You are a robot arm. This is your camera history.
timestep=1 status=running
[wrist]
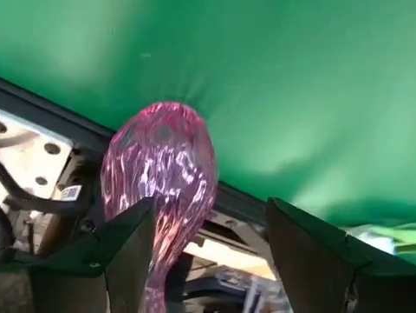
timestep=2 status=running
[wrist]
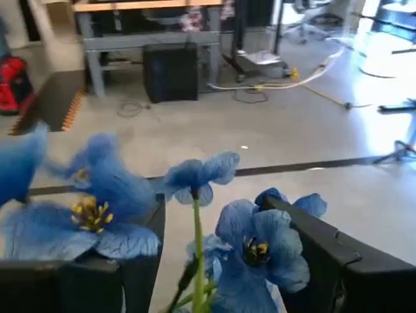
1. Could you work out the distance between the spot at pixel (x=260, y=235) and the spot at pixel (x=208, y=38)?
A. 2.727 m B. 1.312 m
A
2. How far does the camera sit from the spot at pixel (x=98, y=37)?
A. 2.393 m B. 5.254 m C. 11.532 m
A
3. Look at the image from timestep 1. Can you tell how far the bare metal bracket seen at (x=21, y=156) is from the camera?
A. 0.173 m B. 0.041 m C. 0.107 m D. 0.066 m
A
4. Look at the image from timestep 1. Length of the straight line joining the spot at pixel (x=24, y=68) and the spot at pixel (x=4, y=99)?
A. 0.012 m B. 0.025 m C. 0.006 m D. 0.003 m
B
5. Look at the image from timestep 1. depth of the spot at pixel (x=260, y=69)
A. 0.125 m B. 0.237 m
A
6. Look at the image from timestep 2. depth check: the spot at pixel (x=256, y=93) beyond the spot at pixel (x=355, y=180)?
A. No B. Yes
B
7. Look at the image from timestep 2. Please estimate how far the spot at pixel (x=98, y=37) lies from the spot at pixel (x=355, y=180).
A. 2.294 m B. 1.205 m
A
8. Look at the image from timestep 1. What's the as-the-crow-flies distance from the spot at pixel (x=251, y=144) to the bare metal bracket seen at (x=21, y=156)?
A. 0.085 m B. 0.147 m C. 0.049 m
B
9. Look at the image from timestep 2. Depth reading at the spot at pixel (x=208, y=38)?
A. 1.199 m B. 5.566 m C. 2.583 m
C
